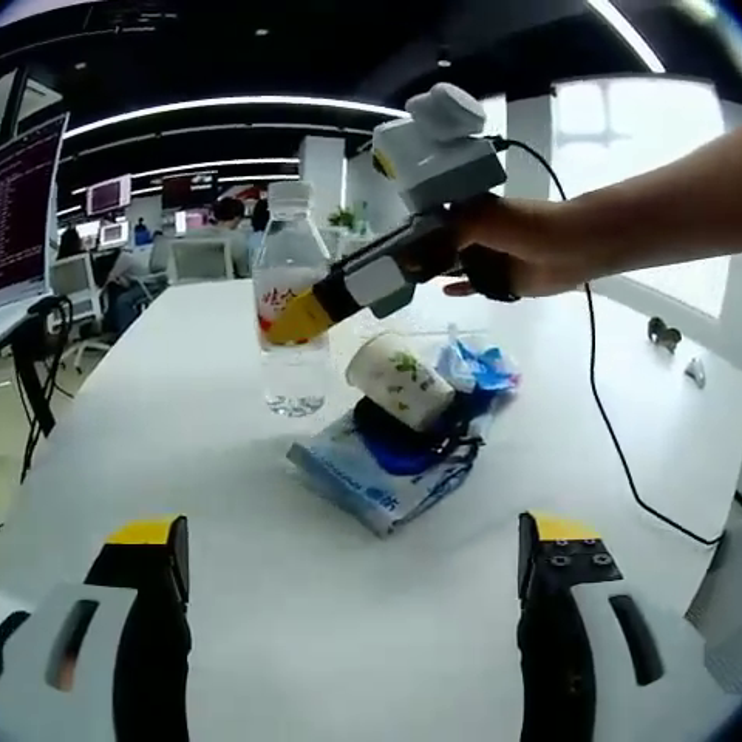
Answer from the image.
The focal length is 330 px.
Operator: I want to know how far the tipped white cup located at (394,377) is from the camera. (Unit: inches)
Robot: Approx. 10.9 inches.
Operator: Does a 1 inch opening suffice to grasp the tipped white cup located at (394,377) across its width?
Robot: No.
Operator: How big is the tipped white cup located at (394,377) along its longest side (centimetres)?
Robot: Approx. 9.2 centimetres.
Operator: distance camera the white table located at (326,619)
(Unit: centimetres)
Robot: Approx. 15.3 centimetres.
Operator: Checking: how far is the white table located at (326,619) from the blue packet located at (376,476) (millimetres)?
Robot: Approx. 123 millimetres.
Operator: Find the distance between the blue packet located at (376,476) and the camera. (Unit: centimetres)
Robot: Approx. 25.4 centimetres.
